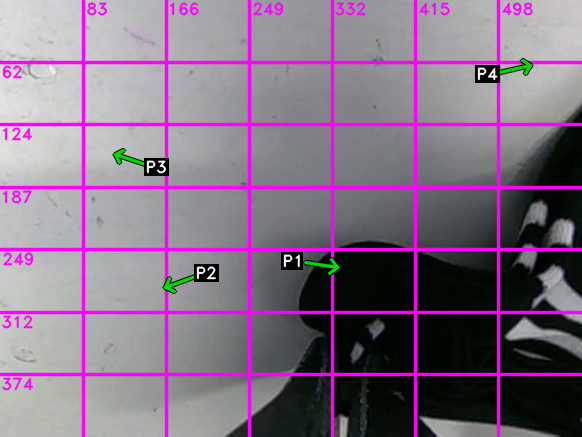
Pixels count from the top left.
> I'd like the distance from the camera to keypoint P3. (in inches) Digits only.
4.6
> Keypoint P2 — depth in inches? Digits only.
5.2
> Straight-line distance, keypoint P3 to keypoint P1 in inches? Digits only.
1.8
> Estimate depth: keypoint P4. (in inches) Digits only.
5.0
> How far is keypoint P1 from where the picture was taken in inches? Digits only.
5.4
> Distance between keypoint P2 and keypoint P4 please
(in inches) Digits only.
3.1
